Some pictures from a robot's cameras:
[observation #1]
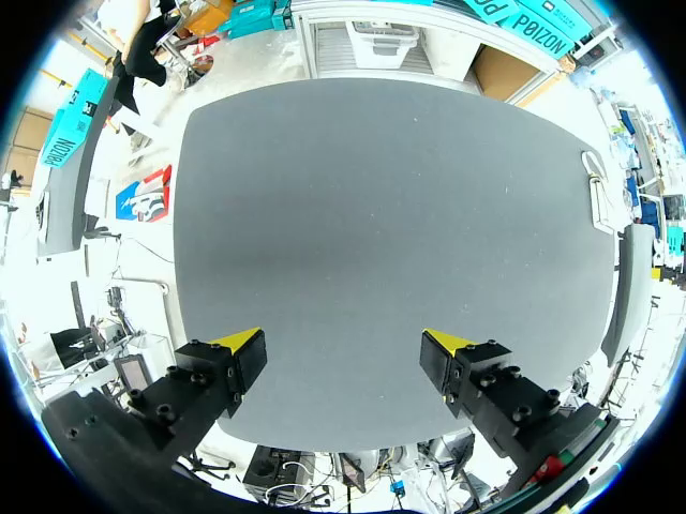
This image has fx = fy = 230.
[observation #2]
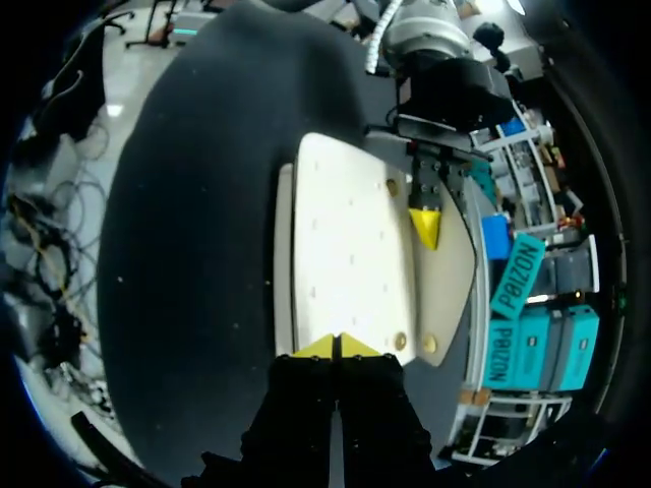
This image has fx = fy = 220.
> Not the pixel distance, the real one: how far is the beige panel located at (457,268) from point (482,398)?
42.4 inches
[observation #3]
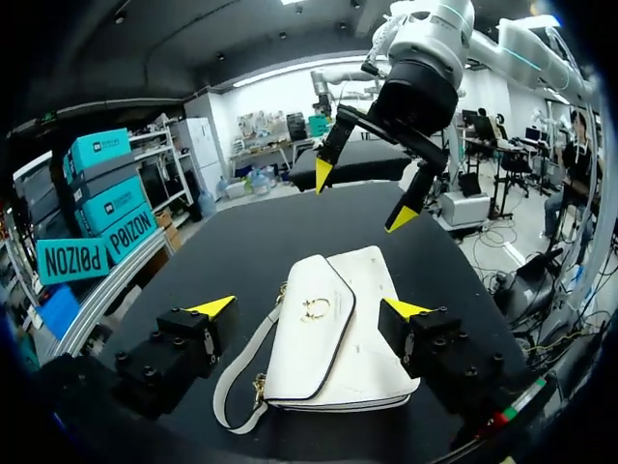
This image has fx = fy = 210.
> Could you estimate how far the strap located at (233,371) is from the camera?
7.6 inches
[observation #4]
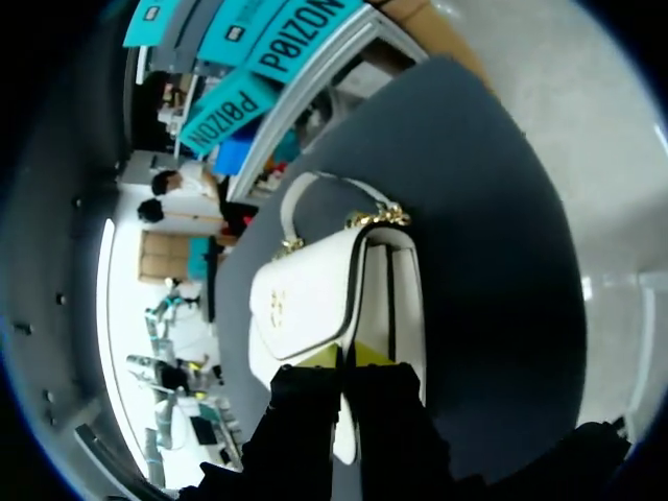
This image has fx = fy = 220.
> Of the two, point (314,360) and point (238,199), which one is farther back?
Point (238,199)
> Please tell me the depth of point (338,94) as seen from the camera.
34.1 inches
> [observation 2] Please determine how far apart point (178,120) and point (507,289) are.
41.2 inches
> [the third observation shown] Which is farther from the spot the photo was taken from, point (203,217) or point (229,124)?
Point (229,124)
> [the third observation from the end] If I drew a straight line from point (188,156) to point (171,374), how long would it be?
7.0 inches
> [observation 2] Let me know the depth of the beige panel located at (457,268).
6.0 inches
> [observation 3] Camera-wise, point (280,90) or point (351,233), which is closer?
Point (351,233)
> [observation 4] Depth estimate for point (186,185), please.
65.0 inches
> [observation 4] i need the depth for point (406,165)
6.2 inches
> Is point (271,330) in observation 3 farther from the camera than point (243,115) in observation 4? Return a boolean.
False
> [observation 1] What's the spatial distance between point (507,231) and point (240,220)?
17.0 inches
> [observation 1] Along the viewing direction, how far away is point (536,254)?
12.3 inches
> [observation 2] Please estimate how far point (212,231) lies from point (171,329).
3.3 inches
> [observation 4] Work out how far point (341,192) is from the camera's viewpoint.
8.6 inches
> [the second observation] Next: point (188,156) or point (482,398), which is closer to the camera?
Point (188,156)
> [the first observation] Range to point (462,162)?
12.1 inches
